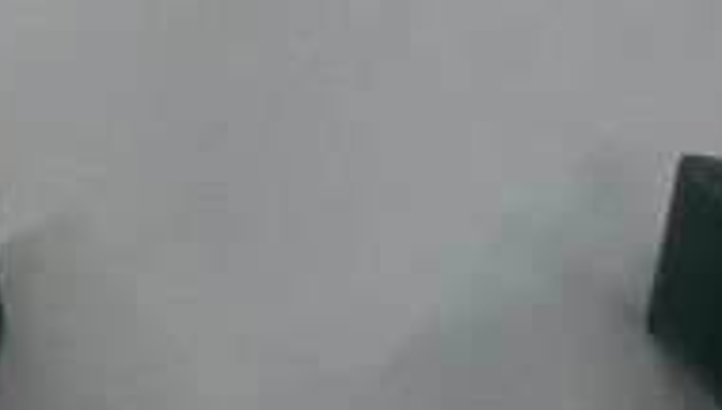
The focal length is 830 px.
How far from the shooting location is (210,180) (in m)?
0.107

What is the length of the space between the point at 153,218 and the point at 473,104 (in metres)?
0.047

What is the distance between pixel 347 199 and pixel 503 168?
2.2 centimetres

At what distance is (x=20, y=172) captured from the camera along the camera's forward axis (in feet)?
0.343

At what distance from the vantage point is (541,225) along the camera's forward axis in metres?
0.111

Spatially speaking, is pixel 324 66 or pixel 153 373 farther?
pixel 324 66

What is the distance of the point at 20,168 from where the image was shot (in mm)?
105

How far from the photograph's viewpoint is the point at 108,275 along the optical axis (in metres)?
0.100

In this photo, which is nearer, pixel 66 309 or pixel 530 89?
pixel 66 309

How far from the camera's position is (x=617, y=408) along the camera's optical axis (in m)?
0.102

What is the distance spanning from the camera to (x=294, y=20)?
119 millimetres

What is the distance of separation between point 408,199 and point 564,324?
0.082 ft

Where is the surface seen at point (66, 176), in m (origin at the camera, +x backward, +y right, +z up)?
(-0.105, -0.039, 0.004)

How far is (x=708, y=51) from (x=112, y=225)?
89 millimetres

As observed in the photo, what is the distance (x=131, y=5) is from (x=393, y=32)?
0.038 metres

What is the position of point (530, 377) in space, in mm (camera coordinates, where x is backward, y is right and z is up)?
(-102, 20, -21)

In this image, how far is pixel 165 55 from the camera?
0.375 ft

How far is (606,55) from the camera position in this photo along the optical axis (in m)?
0.123

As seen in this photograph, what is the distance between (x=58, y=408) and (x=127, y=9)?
2.27 inches

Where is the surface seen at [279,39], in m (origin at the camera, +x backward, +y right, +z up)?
(-0.118, -0.012, 0.024)
